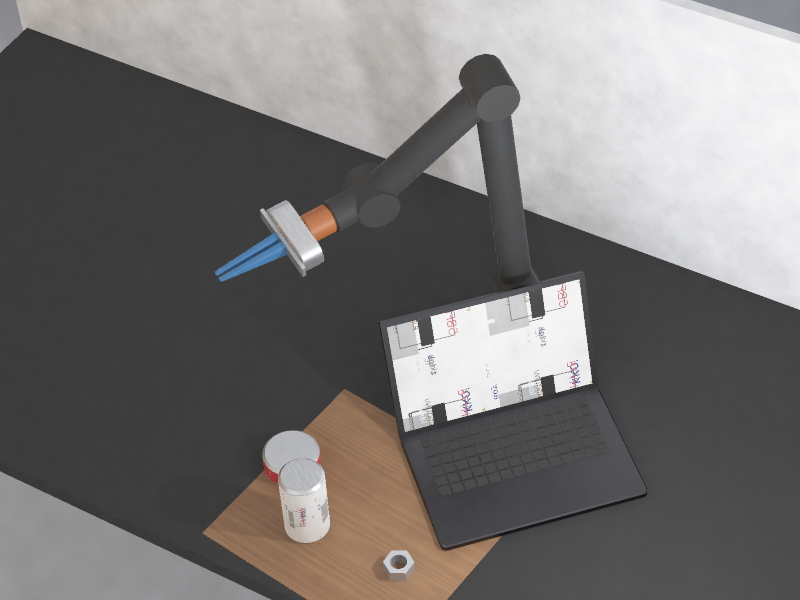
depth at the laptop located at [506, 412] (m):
2.90
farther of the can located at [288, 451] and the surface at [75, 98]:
surface at [75, 98]
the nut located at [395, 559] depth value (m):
2.73
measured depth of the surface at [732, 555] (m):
2.73
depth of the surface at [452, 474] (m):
2.83
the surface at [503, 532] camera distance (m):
2.76
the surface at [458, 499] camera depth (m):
2.80
